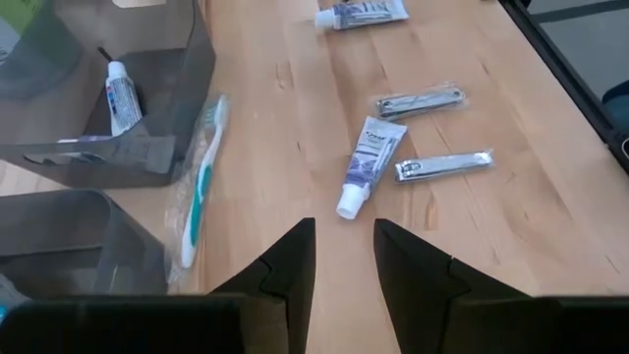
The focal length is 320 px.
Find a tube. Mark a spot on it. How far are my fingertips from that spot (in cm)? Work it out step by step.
Where the fingertips would meet: at (346, 235), depth ≈ 11.0 cm
Tube: at (383, 133), depth ≈ 27.6 cm
Forward = object depth - fingertip depth = 27.6 - 11.0 = 16.6 cm
Right of the fingertips ≈ 4.8 cm
Down from the fingertips ≈ -6.0 cm
Straight-line distance = √(forward² + right² + down²) = √(16.6² + 4.8² + (-6.0)²) = 18.3 cm
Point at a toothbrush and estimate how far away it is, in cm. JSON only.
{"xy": [217, 118], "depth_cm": 29.9}
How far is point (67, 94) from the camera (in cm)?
30.4
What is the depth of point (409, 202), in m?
0.249
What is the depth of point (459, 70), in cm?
30.7
